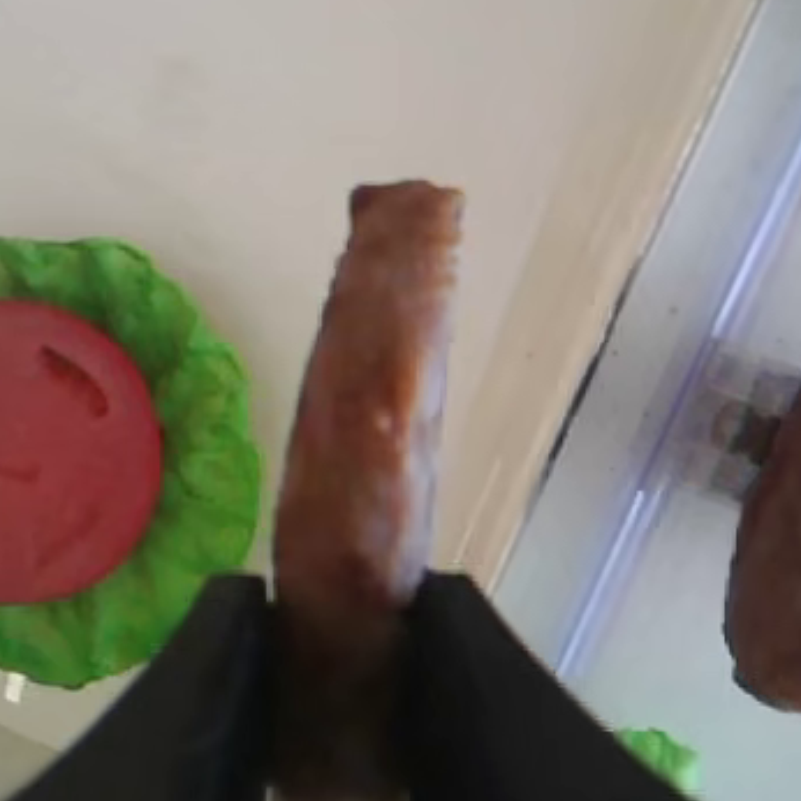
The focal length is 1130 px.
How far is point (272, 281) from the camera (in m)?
0.301
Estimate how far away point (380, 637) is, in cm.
11.0
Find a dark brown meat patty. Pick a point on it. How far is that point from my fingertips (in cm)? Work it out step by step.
Where the fingertips would meet: at (338, 647), depth ≈ 12.2 cm
Dark brown meat patty: at (364, 431), depth ≈ 10.9 cm
Ahead = object depth − fingertip depth = 10.9 − 12.2 = -1.3 cm
Right of the fingertips ≈ 0.3 cm
Down from the fingertips ≈ -2.4 cm
Distance = √(ahead² + right² + down²) = √((-1.3)² + 0.3² + (-2.4)²) = 2.7 cm
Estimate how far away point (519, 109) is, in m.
0.284
